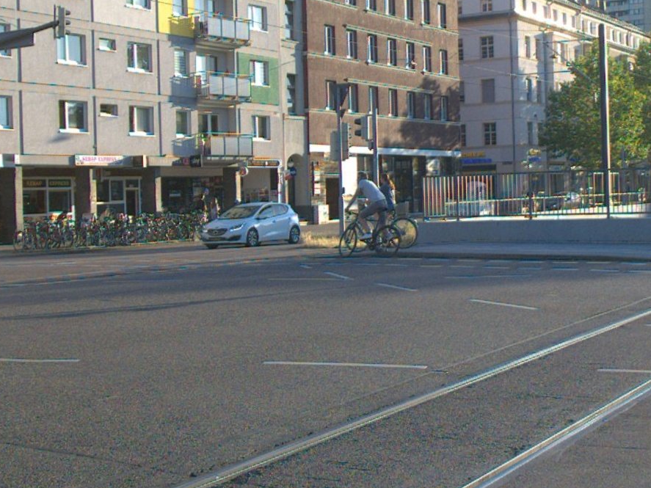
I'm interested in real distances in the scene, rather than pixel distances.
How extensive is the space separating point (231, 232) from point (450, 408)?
3131 centimetres

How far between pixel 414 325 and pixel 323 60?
56.5 meters

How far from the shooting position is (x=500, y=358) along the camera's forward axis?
10.9 m

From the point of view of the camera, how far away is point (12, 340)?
12.5 m

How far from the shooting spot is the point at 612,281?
18.1 meters

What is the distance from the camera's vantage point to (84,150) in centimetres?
5161

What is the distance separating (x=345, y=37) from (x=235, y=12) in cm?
1126

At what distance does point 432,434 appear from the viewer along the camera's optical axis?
751 cm

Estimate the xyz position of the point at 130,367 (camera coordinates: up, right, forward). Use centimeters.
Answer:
(-103, -171, 1053)

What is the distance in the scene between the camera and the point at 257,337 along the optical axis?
40.2ft

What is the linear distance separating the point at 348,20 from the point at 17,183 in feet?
94.6

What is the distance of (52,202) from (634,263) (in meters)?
36.5

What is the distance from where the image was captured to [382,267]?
2194 centimetres

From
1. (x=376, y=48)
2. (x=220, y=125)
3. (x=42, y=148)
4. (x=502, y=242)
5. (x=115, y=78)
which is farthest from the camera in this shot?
(x=376, y=48)

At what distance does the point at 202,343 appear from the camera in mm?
12105

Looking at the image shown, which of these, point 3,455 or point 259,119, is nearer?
point 3,455

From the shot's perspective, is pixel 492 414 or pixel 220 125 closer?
pixel 492 414

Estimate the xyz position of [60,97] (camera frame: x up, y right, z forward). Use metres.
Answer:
(5.93, -11.22, 50.39)

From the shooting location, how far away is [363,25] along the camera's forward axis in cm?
7283

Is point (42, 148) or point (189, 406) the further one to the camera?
point (42, 148)

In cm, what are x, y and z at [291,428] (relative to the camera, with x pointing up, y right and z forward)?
(-116, -22, 795)

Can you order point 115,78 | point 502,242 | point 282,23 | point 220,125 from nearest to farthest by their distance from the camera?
point 502,242 → point 115,78 → point 220,125 → point 282,23

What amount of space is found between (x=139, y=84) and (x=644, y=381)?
47.4 metres
